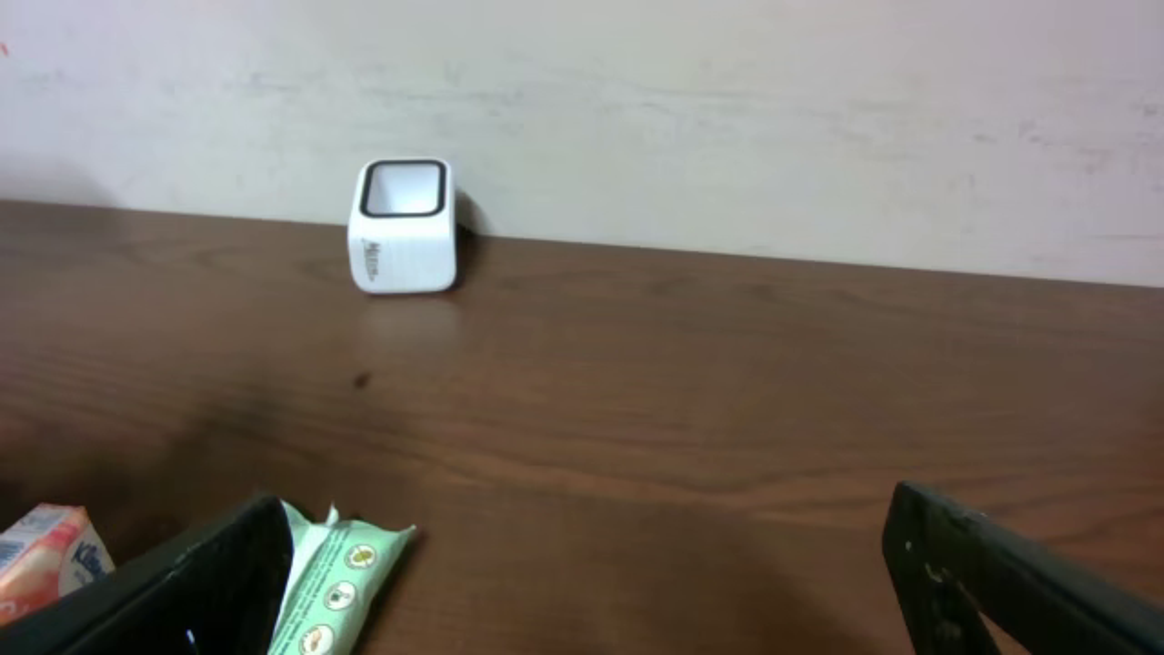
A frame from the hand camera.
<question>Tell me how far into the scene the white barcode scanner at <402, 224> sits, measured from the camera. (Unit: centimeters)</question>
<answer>48.7 cm</answer>
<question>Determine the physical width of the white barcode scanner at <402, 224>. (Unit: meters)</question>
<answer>0.088 m</answer>
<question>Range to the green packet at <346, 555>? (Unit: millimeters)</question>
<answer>254 mm</answer>
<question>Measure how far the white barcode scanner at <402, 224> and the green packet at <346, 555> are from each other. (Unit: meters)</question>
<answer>0.299 m</answer>
